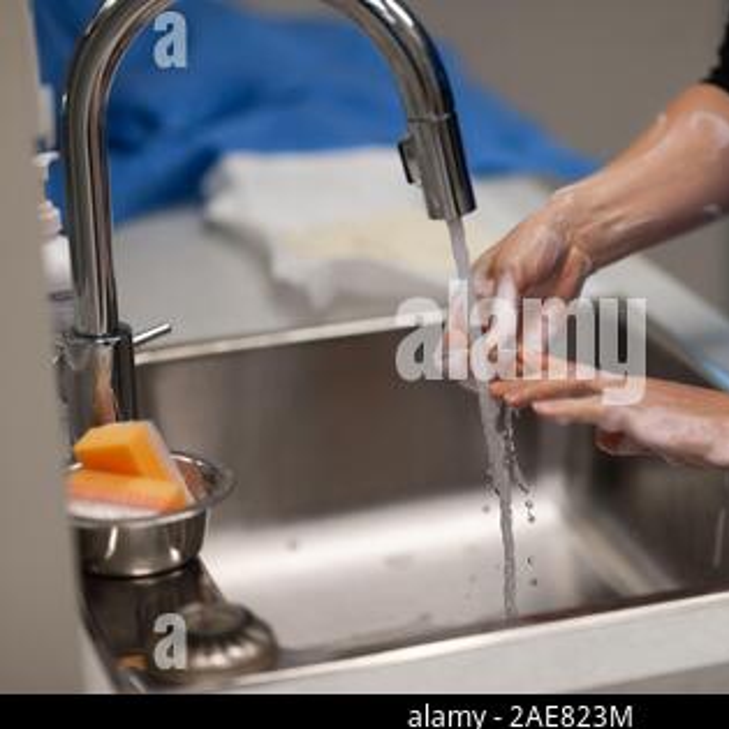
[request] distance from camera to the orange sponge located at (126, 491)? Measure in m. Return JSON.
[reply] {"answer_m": 1.67}
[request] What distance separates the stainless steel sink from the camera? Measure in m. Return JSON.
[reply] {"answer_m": 2.04}
